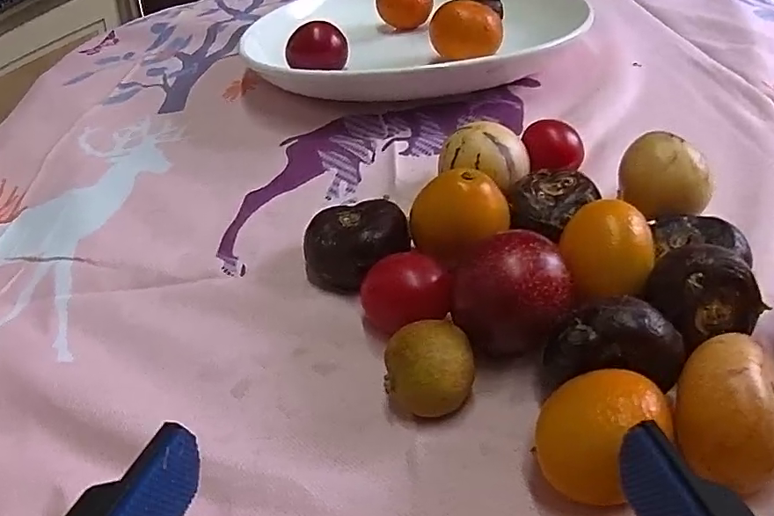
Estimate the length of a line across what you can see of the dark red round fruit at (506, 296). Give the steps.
Actual size: about 3.8 cm
Edges: (468, 335), (556, 247)
Apparent size = sqrt((556 - 468)^2 + (335 - 247)^2) = 124 px
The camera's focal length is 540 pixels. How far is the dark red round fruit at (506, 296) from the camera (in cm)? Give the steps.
Distance from the camera = focal length * actual size / apparent size = 540 * 3.8 / 124 = 16.5 cm
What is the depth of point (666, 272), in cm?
15.5
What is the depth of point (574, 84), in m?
0.314
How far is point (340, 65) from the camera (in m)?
0.336
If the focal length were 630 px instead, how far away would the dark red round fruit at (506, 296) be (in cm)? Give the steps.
Distance from the camera = focal length * actual size / apparent size = 630 * 3.8 / 124 = 19.3 cm
